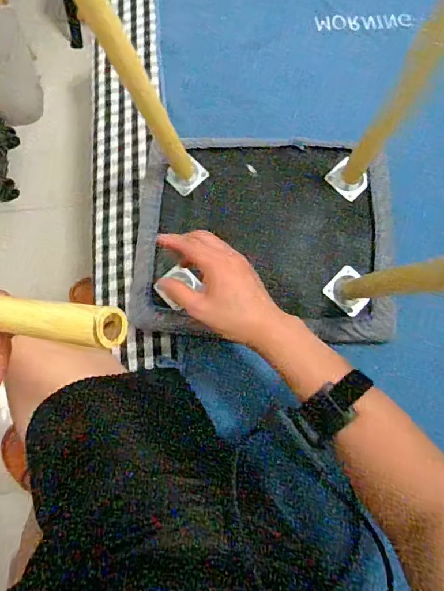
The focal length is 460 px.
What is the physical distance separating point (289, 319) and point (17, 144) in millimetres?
1322

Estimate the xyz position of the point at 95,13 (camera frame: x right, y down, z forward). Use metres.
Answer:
(-0.110, -0.248, 0.375)

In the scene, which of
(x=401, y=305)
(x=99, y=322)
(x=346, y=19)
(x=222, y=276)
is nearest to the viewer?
(x=99, y=322)

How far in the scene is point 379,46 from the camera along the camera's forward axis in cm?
66.9

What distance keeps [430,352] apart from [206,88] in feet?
1.596

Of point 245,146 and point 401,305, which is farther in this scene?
point 245,146

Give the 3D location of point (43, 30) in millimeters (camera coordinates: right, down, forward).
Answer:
(-592, -887, 1436)

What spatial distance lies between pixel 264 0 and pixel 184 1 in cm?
13.4

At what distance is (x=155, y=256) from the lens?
598 mm

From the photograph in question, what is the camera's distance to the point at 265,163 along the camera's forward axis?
0.624 metres

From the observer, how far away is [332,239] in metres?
0.601

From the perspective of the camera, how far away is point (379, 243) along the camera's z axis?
1.888ft

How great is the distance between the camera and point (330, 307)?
1.921 feet

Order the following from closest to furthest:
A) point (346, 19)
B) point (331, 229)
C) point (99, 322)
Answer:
point (99, 322) < point (331, 229) < point (346, 19)

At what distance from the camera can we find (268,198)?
24.79 inches

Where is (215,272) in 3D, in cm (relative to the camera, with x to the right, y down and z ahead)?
(-0.6, -2.5, 44.1)

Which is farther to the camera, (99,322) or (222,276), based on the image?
(222,276)

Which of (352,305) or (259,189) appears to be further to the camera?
(259,189)

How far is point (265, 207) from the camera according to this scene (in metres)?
0.632

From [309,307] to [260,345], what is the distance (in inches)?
7.56

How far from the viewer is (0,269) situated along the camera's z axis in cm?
138.7

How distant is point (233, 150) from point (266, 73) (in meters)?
0.155

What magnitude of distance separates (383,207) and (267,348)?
0.280m
